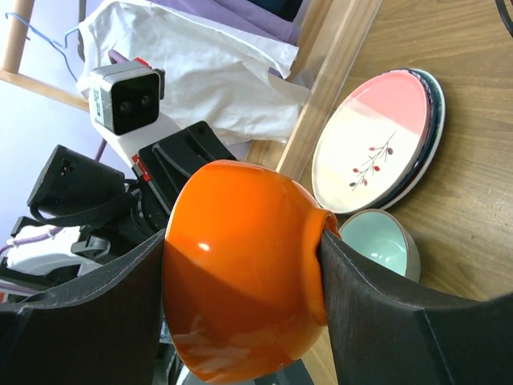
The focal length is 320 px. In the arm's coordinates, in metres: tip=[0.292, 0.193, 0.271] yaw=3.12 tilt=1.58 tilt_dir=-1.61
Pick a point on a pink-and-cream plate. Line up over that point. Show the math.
Pink-and-cream plate: at (377, 153)
Where the gripper would land: (245, 235)
Error right in the picture ≈ -0.045 m (measured in the arm's xy plane; from this camera angle, the point appears right of the landing spot)
Error up in the picture ≈ 0.222 m
Picture right, in the arm's axes = (cos(yaw), sin(yaw)) = (cos(3.12), sin(3.12)) = (-1.000, 0.022)
Picture up, in the arm's axes = (-sin(yaw), cos(yaw)) = (-0.022, -1.000)
Move = error right × picture right + error up × picture up = -0.045 × (-1.000, 0.022) + 0.222 × (-0.022, -1.000) = (0.040, -0.223) m
Target = tip + move = (0.292, 0.193) + (0.040, -0.223) = (0.332, -0.030) m
Length of the move = √(0.040² + (-0.223)²) = 0.227 m
Already lined up (within 0.02 m)? 0.227 ≥ 0.02, so no
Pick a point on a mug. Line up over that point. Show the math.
Mug: at (241, 273)
Where the gripper would land: (245, 235)
Error right in the picture ≈ 0.012 m
Error up in the picture ≈ -0.027 m
Picture right, in the arm's axes = (cos(yaw), sin(yaw)) = (cos(3.12), sin(3.12)) = (-1.000, 0.022)
Picture up, in the arm's axes = (-sin(yaw), cos(yaw)) = (-0.022, -1.000)
Move = error right × picture right + error up × picture up = 0.012 × (-1.000, 0.022) + (-0.027) × (-0.022, -1.000) = (-0.011, 0.027) m
Target = tip + move = (0.292, 0.193) + (-0.011, 0.027) = (0.281, 0.220) m
Length of the move = √((-0.011)² + 0.027²) = 0.029 m
Already lined up (within 0.02 m)? 0.029 ≥ 0.02, so no
